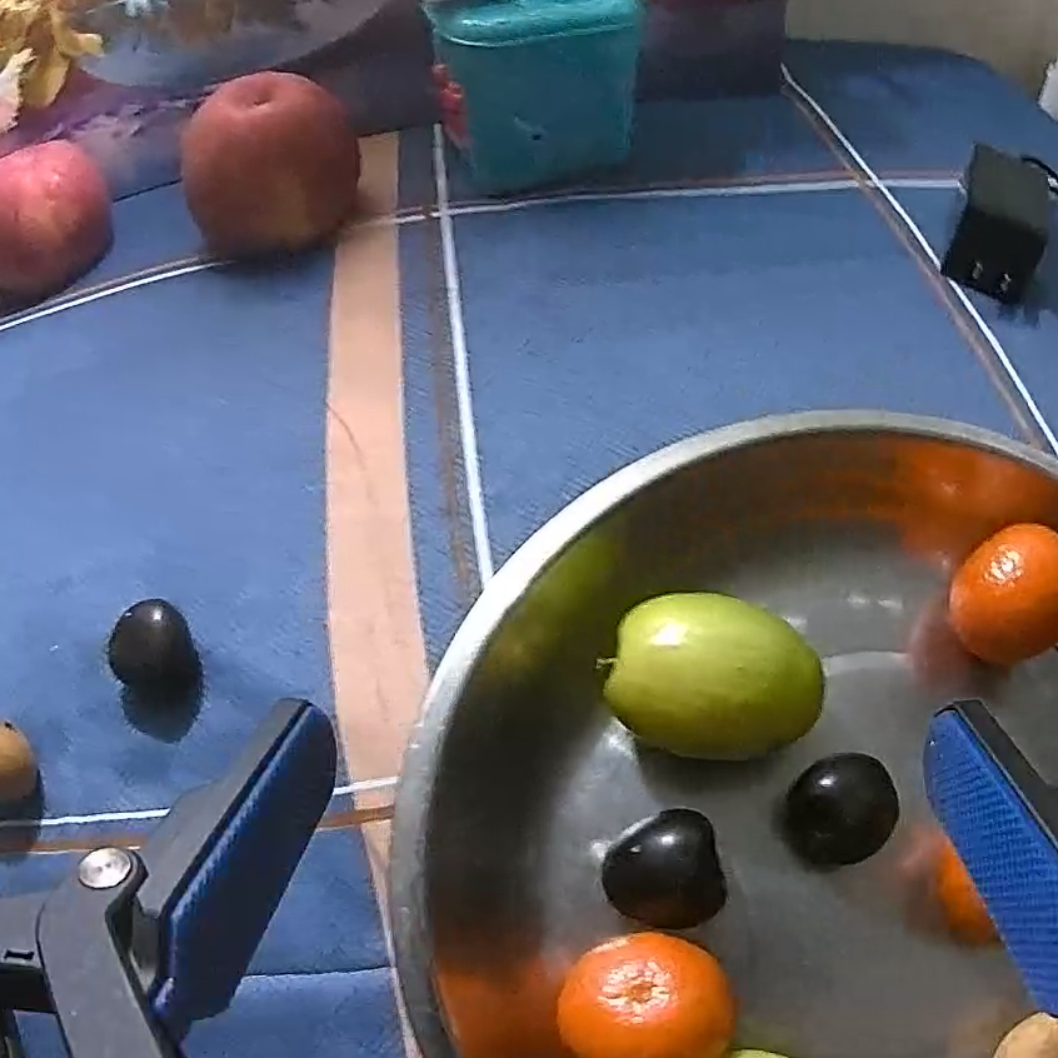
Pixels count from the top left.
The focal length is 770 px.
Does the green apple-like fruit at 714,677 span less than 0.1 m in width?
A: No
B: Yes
B

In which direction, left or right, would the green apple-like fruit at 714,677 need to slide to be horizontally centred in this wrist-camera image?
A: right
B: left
B

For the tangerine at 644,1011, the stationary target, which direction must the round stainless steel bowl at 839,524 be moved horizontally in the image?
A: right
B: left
B

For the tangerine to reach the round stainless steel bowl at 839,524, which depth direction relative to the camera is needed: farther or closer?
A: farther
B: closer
A

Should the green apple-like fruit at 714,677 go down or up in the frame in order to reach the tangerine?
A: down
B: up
A

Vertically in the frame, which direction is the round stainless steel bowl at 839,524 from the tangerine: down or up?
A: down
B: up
B

